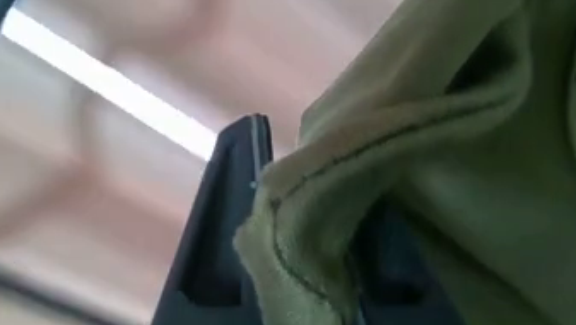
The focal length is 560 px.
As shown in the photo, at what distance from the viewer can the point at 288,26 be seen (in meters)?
0.596

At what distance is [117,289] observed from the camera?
0.677 m

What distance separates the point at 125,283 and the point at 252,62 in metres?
0.317

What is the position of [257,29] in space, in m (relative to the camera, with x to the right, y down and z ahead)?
(-0.037, -0.143, 0.602)

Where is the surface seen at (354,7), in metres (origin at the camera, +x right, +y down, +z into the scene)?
(0.069, -0.168, 0.614)

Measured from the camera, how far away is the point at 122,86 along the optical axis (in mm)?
542

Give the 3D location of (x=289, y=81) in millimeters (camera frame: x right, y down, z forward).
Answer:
(-2, -97, 669)

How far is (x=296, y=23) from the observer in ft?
1.956

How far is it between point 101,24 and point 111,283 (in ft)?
1.064

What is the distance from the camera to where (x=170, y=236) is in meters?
0.727

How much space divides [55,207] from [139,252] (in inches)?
4.88

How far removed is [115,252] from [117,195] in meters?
0.071

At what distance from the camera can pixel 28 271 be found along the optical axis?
2.009 feet

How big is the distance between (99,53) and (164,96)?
7.8 cm

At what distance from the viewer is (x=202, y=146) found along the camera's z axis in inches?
24.11

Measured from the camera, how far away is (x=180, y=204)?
0.703 metres

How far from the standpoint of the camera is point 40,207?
2.008 ft
